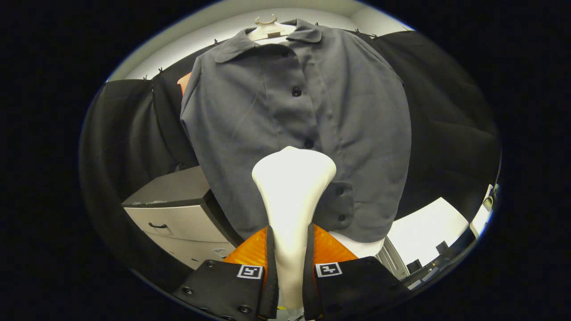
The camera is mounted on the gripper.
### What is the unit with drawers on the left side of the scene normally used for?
It is normally used for storing items.

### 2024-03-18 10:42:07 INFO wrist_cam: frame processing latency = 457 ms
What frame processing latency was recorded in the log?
457 ms

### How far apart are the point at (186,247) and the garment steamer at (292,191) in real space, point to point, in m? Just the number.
0.609

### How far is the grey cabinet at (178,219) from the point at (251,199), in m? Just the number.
0.263

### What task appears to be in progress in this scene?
A gripper appears to be holding a pale tool up to a hanging garment, possibly to steam it.

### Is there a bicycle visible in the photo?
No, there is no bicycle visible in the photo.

